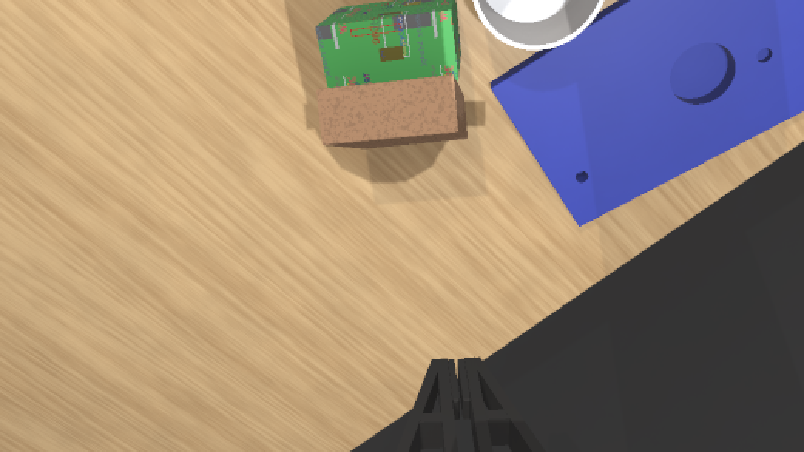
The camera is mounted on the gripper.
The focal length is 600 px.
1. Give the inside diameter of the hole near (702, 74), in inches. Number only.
1.7
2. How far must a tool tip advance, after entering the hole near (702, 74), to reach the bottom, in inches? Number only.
0.6
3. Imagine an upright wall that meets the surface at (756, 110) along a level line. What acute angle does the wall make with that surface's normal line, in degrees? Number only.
0
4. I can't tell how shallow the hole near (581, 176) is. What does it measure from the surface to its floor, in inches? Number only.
0.7
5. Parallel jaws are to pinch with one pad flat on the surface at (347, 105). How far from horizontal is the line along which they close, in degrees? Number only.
68
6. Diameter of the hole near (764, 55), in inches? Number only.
0.4
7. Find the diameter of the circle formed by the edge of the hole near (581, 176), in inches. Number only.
0.4
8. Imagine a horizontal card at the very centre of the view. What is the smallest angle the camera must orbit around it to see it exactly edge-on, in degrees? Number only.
61
